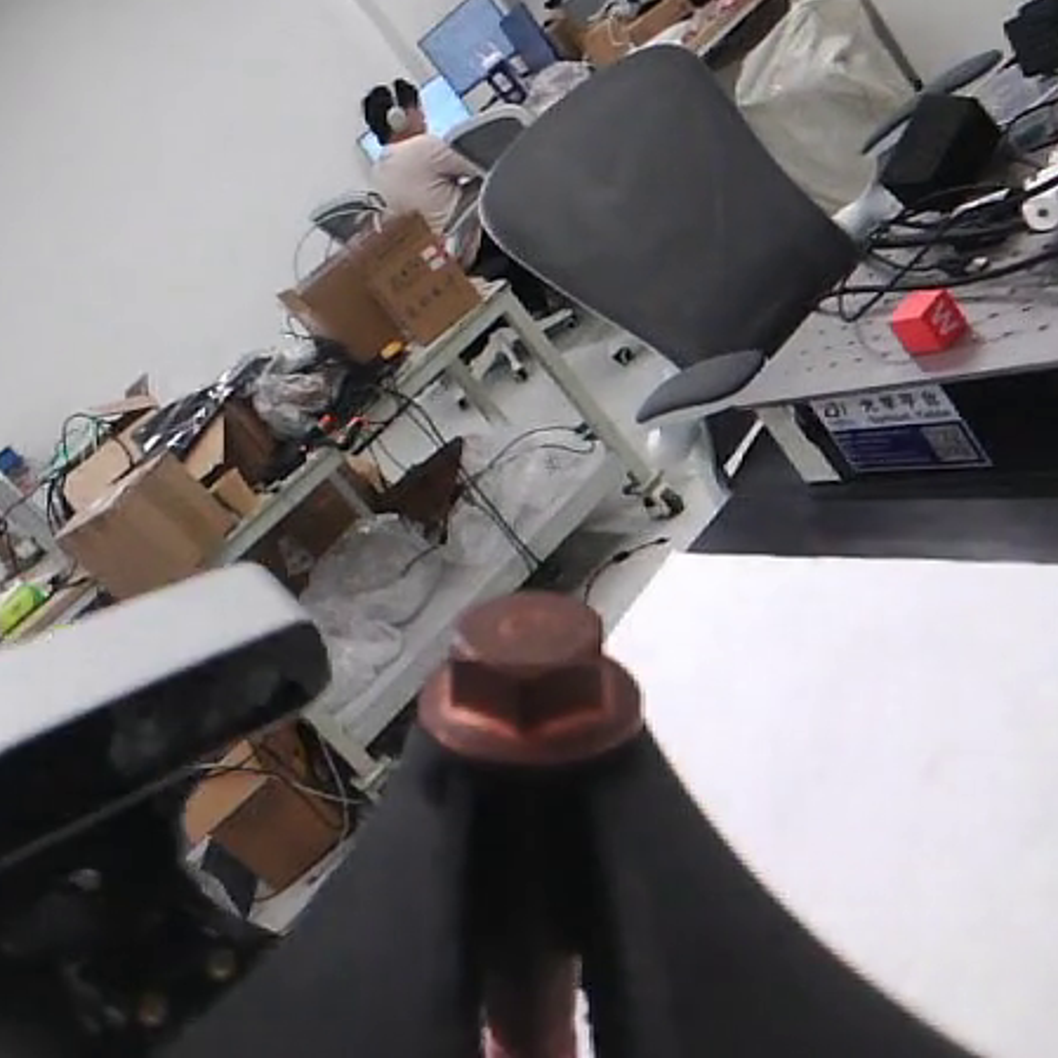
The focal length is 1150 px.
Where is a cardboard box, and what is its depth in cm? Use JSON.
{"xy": [258, 816], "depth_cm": 249.2}
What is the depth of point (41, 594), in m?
2.555
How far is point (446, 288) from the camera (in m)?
2.263
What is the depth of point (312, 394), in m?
2.187
